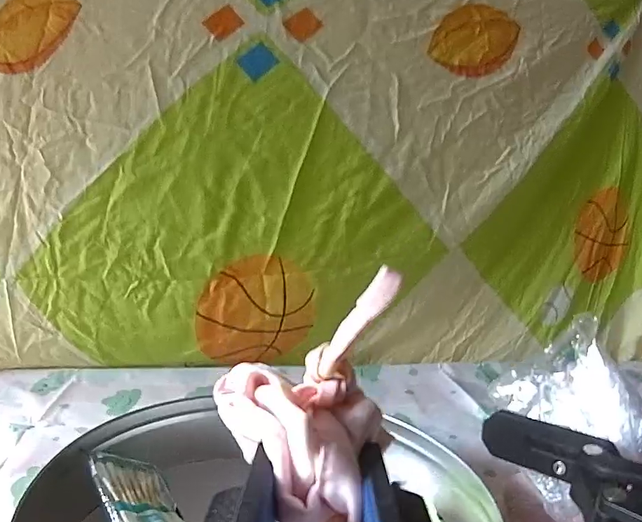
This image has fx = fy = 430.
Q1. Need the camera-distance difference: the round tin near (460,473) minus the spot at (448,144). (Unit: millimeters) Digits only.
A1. -286

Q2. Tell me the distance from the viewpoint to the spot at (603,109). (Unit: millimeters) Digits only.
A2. 557

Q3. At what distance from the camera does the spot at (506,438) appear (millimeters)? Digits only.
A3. 136

